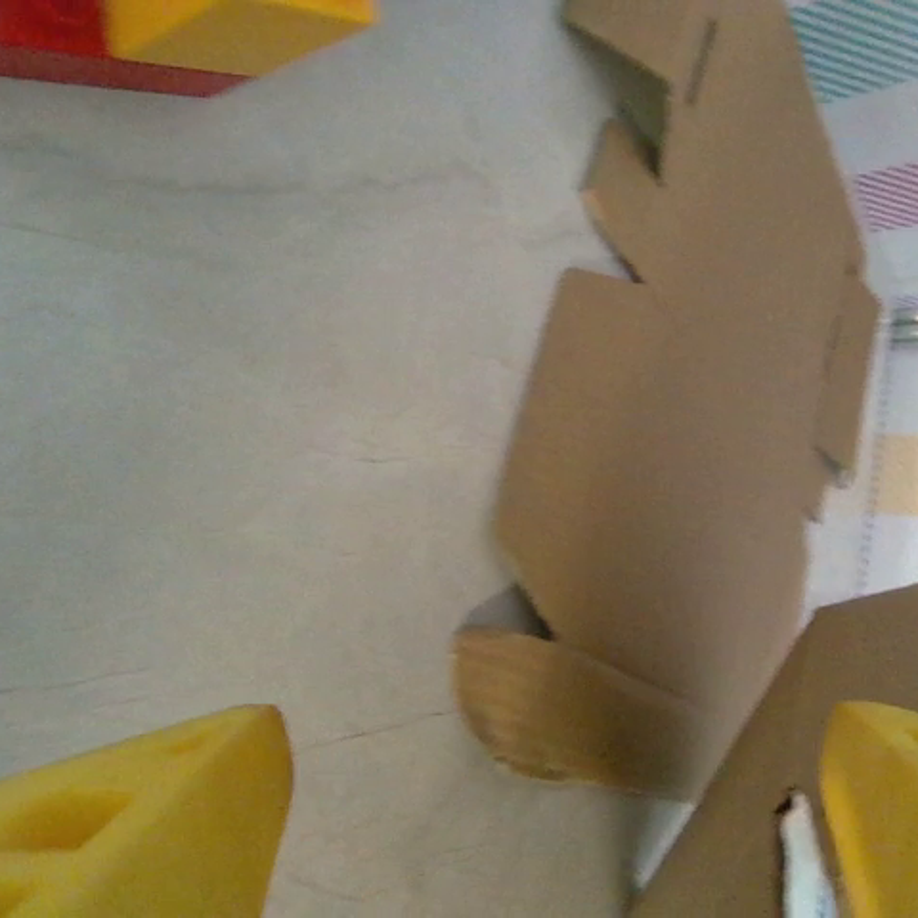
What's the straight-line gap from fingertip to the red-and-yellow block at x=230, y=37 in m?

0.135 metres

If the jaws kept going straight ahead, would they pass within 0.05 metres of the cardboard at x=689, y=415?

no

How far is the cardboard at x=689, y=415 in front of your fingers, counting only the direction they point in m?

0.286 metres

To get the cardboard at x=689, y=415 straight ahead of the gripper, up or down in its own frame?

down

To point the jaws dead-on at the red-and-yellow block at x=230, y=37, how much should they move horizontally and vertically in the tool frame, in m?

0.059 metres to the left, then 0.082 metres up

